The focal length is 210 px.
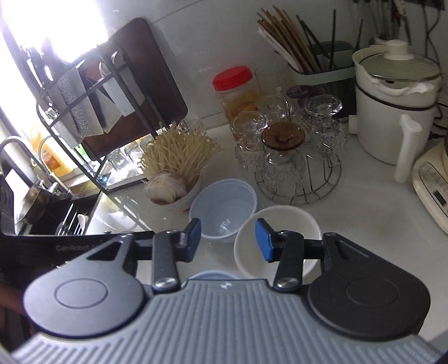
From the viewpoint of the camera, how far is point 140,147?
54.9cm

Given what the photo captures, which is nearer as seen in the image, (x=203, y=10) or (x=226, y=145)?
(x=203, y=10)

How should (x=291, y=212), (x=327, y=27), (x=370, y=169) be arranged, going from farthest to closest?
(x=327, y=27) > (x=370, y=169) > (x=291, y=212)

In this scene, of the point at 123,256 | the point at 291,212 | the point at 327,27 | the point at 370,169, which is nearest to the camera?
the point at 123,256

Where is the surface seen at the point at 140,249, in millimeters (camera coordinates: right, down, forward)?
(-39, 35, 84)

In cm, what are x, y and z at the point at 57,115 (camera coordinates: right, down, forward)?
(-43.9, -14.6, 39.3)

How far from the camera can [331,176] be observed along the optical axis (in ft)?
1.146

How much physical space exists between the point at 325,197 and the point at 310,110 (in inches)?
5.91

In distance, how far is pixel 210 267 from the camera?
320 mm

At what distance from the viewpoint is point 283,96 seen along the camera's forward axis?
35.2 centimetres

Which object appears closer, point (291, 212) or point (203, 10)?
point (291, 212)

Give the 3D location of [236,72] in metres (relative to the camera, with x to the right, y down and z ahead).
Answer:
(0.023, -0.222, 0.425)

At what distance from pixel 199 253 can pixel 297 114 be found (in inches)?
11.46

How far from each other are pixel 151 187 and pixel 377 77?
426mm

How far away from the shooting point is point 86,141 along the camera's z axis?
54.5 cm

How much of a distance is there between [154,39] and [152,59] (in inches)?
2.24

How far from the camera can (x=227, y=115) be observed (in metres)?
0.488

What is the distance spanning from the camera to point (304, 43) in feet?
1.152

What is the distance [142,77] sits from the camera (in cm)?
43.5

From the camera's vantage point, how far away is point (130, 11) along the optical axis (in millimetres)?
362

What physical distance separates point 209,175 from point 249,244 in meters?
0.221

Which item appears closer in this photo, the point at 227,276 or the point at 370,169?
the point at 227,276

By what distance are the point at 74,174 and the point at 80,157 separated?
0.338 metres
